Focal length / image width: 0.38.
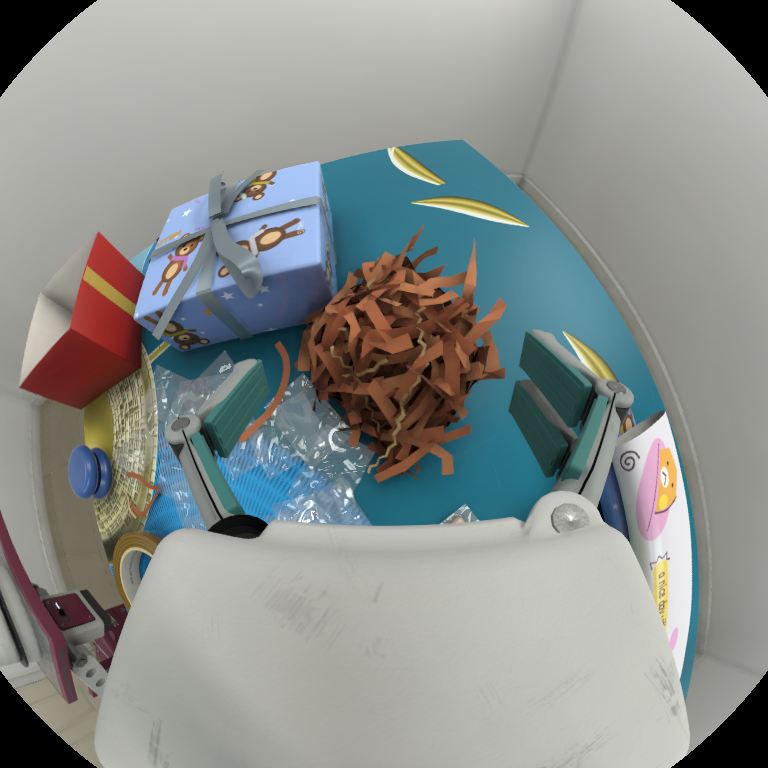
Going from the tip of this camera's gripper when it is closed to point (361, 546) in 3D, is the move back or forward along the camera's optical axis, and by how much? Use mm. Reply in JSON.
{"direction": "back", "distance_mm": 91}

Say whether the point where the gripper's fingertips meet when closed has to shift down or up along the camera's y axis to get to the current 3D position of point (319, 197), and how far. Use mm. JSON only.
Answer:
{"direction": "up", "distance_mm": 131}

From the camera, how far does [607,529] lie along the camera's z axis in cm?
3.3

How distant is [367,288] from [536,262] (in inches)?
7.34

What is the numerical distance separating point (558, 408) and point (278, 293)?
6.82 inches

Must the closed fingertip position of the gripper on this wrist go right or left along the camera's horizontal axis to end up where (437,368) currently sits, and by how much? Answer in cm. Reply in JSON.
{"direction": "right", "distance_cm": 2.3}

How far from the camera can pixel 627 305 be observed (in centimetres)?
97.0

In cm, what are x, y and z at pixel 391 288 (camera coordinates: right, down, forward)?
(0.4, -5.3, 15.5)

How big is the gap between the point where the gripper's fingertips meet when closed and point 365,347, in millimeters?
28

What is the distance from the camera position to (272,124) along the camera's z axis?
64.3cm

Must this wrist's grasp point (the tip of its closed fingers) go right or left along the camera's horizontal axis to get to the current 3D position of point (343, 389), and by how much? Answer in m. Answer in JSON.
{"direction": "left", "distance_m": 0.027}

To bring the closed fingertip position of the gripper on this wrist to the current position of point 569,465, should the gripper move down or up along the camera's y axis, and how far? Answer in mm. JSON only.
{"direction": "down", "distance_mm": 22}

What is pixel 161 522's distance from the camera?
0.178 m

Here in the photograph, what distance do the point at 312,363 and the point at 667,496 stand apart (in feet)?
0.812

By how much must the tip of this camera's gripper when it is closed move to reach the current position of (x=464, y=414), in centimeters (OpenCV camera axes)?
(3.5, 1.9, 0.5)

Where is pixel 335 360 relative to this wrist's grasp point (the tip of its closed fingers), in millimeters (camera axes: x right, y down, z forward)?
(-32, -9, 35)

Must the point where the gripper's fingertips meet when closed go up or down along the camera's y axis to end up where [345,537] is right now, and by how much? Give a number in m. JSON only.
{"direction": "down", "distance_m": 0.029}

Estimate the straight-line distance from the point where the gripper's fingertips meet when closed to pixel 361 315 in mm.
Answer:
50

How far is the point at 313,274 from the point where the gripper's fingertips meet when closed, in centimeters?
8.6

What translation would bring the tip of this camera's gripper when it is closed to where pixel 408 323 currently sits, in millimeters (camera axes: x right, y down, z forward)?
(10, -27, 20)
